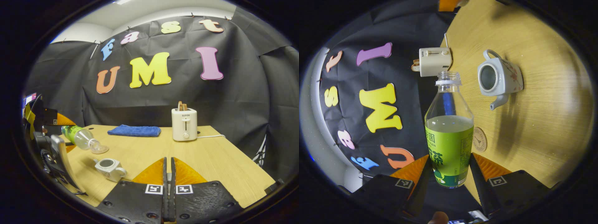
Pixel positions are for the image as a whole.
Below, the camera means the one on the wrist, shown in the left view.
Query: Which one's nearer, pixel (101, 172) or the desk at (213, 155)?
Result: pixel (101, 172)
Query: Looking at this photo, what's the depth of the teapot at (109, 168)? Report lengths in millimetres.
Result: ~186 mm
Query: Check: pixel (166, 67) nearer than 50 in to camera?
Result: yes
